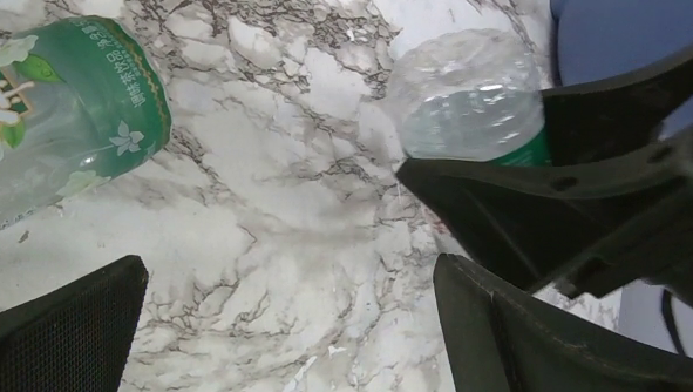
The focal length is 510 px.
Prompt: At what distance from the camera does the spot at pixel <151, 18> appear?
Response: 0.255 m

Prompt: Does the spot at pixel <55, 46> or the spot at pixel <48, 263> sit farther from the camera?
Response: The spot at pixel <48, 263>

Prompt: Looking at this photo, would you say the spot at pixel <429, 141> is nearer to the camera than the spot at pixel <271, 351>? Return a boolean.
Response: True

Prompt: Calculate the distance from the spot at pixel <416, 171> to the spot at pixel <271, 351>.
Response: 0.161 m

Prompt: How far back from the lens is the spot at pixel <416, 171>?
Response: 0.239 m

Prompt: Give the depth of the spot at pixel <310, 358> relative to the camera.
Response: 0.347 m

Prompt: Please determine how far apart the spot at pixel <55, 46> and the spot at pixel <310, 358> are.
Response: 0.252 m

